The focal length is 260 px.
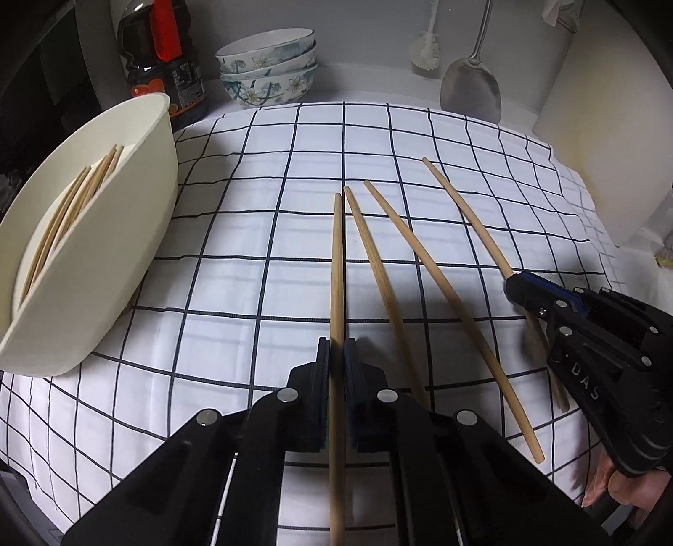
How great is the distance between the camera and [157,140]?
11.1 centimetres

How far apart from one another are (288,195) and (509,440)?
0.224 m

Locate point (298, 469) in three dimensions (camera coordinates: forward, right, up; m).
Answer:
(0.100, -0.018, -0.092)

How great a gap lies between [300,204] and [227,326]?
9.9 centimetres

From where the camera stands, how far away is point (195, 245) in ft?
0.519

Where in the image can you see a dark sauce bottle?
(165, 70)

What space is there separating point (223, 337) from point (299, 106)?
241 millimetres

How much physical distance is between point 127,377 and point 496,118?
45.9cm

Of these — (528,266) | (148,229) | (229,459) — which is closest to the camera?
(229,459)

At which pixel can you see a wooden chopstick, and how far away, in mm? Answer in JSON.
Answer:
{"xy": [337, 272], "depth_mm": 151}

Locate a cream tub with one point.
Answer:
(105, 268)

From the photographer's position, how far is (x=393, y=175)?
200 millimetres

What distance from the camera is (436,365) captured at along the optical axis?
0.423 feet

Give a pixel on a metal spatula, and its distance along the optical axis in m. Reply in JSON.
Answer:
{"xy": [471, 87], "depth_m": 0.218}

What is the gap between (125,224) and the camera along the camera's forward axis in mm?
102

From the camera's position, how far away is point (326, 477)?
9.9cm

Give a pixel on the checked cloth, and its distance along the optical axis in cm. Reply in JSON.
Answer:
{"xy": [235, 294], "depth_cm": 14.4}

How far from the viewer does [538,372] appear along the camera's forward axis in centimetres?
12.5

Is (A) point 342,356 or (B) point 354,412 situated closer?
(B) point 354,412

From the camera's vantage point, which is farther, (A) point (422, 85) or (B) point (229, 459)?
(A) point (422, 85)

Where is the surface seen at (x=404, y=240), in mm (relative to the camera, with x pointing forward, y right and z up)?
(168, 45, 27)

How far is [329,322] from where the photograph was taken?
13.9cm

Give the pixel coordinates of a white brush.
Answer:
(425, 51)
